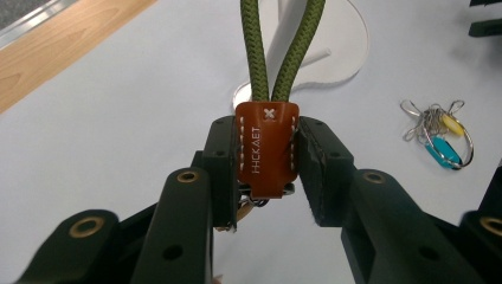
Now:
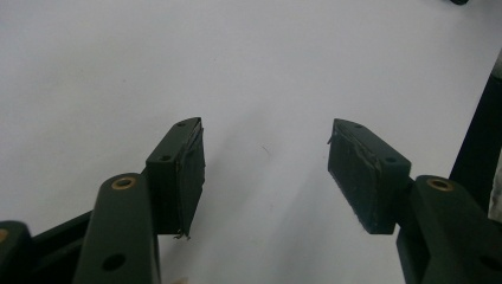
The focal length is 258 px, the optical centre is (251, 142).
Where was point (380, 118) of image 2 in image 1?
hidden
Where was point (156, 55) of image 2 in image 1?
[285, 234]
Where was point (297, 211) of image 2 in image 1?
out of view
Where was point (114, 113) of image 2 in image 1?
[270, 272]
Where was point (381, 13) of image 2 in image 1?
[405, 183]
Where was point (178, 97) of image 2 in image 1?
[298, 259]
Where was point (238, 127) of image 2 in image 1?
[327, 274]
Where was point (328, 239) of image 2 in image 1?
out of view
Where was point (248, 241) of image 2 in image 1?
out of view
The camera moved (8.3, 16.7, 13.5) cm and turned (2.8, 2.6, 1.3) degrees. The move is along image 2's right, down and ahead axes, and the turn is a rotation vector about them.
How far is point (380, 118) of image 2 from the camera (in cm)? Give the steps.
Same point in image 1: hidden, so can't triangulate
Depth by eye ≈ 17.0 cm
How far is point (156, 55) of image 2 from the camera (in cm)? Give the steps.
Same point in image 1: (285, 234)
Lens distortion: small
Corrected for the turn = (285, 234) rotated by (-2.8, -2.6, -1.3) degrees = (276, 247)
Disparity in y = 247 − 55 = 192 px
Pixels from centre = 247 − 142 = 105 px
Depth = (focal length × move down − pixels from centre × move ahead) ÷ disparity = (258 × 16.7 − 105 × 13.5) ÷ 192 = (4308.6 − 1417.5) ÷ 192 = 2891.1 ÷ 192 = 15.1 cm
